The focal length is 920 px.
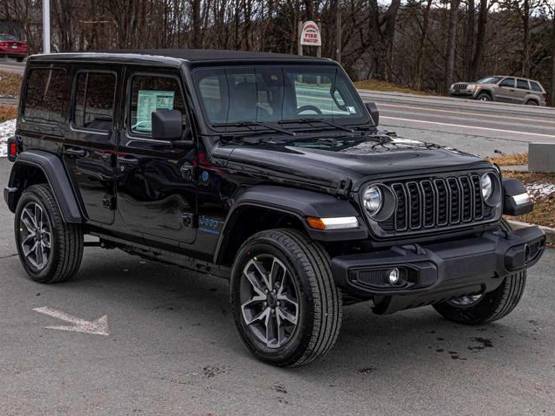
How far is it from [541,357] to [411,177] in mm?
1477

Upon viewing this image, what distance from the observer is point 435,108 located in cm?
2660

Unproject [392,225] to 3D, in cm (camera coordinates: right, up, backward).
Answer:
(65, -10, -520)

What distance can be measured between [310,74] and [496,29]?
5615 cm

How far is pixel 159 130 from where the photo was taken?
19.5 feet

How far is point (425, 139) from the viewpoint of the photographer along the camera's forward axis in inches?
712

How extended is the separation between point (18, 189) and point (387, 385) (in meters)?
4.12

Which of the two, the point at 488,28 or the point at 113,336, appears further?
the point at 488,28

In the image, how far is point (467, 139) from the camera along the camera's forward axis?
1819cm

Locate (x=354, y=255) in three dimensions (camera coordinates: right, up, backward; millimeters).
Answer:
(427, -261, -5078)

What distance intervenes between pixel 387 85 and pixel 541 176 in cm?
2883

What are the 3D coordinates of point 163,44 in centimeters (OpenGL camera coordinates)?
(-415, 598, -3344)

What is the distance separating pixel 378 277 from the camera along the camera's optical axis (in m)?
5.01

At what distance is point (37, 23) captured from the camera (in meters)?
64.6

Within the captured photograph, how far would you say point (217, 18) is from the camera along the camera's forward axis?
37.4 metres

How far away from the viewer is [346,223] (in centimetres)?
504

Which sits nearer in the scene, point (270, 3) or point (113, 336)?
point (113, 336)

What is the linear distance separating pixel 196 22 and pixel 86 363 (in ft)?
88.4

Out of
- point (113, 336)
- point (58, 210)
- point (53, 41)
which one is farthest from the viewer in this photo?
point (53, 41)

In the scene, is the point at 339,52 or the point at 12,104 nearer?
the point at 12,104

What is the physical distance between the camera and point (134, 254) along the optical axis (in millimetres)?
7019

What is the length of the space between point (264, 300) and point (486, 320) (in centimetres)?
173

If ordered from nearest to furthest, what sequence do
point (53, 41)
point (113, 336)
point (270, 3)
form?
point (113, 336) < point (270, 3) < point (53, 41)
